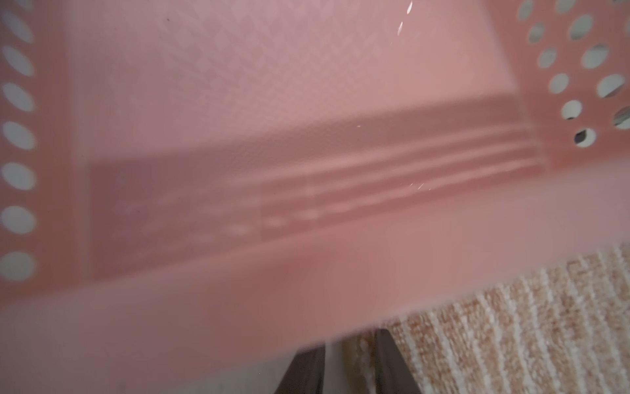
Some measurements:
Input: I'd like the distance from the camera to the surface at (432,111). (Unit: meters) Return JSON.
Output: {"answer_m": 0.123}
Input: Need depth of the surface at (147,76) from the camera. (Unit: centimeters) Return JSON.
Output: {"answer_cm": 10.8}
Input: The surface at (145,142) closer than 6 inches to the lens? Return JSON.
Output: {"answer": true}
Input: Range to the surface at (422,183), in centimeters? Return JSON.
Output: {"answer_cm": 11.7}
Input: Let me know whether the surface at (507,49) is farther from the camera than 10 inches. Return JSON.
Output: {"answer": false}
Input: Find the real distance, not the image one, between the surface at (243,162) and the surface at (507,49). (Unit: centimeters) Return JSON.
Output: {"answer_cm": 16.8}
